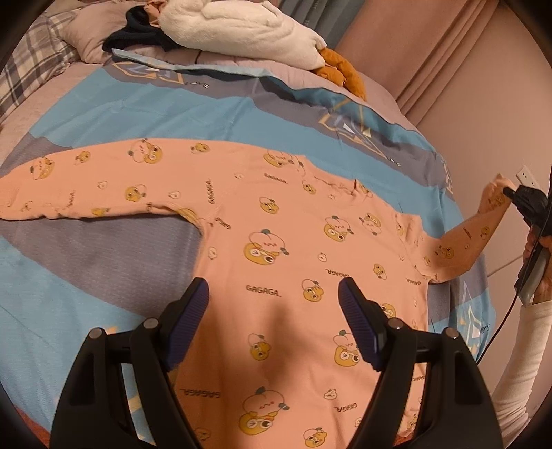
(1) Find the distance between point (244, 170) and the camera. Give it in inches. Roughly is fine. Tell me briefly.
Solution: 11 in.
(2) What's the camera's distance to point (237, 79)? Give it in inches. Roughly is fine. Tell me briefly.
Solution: About 17 in from the camera.
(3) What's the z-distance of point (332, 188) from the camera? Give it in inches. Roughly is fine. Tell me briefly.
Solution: The camera is 13 in from point (332, 188).
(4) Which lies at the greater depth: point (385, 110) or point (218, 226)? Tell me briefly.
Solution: point (385, 110)
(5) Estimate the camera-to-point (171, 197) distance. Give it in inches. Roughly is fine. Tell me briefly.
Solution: About 8 in.
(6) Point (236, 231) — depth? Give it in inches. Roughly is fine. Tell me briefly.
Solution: It's about 9 in away.
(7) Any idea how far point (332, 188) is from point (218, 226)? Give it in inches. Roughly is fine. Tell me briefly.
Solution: 8 in or so.
